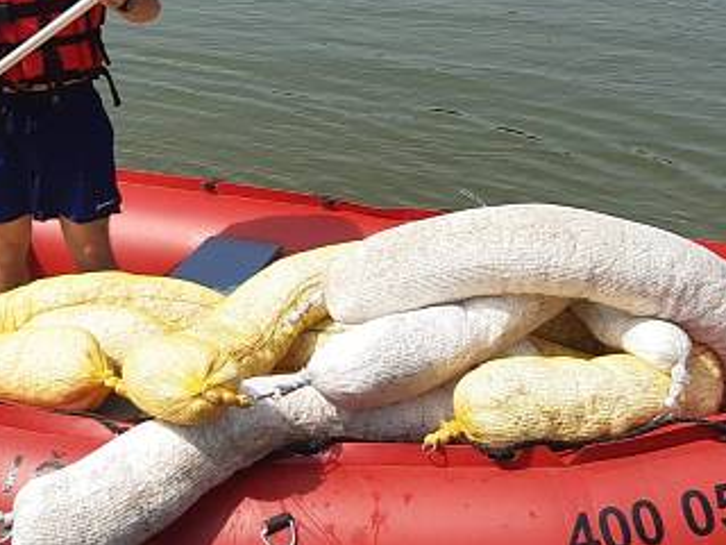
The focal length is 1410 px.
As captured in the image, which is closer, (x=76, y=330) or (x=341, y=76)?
(x=76, y=330)

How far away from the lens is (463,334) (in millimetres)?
3227

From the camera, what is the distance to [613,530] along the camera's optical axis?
3.12 m

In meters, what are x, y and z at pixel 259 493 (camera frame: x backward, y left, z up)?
(-3.19, 0.23, -0.49)

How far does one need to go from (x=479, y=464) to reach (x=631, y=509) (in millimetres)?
337

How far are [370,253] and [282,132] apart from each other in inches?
138

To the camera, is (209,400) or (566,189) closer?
(209,400)

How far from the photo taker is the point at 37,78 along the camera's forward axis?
12.4ft

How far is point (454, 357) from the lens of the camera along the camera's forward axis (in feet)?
10.6

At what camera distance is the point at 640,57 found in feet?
25.7

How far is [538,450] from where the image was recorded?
10.6ft

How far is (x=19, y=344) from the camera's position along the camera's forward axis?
3536 mm

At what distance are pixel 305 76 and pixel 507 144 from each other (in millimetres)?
1270

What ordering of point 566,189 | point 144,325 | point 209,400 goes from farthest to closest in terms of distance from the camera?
point 566,189 → point 144,325 → point 209,400

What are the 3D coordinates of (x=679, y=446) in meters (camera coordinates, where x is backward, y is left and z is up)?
(-3.27, -0.70, -0.38)

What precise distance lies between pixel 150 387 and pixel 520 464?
0.84m

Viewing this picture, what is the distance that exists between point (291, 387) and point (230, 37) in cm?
491

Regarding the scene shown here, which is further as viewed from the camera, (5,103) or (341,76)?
(341,76)

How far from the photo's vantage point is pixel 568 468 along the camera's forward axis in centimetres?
320

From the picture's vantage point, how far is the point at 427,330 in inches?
126

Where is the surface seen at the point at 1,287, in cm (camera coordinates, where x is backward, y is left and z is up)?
(-412, 107, -5)

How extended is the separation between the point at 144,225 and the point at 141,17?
995 mm

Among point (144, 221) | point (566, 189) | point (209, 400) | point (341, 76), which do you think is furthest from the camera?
point (341, 76)
